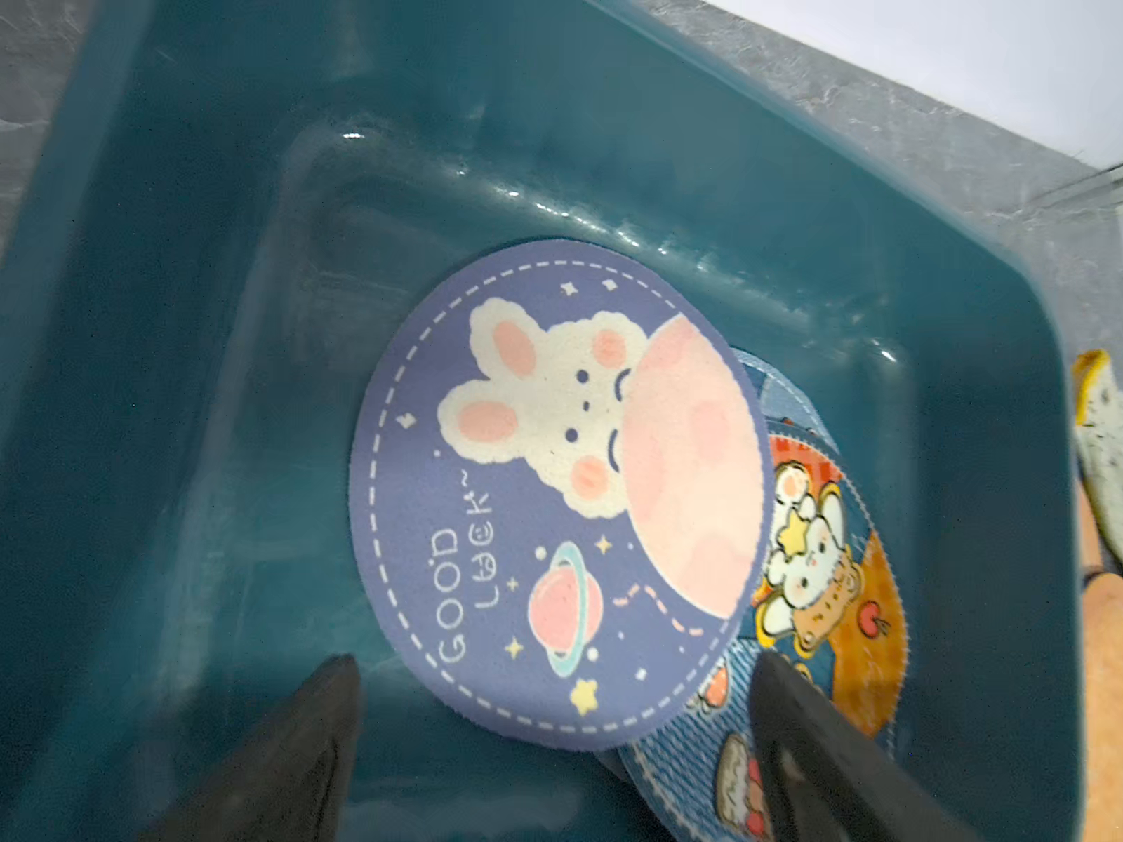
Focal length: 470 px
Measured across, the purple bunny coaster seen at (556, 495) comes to 171mm.
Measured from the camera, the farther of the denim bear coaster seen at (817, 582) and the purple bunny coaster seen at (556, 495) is the denim bear coaster.
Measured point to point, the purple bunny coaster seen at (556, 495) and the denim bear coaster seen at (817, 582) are 144mm apart.
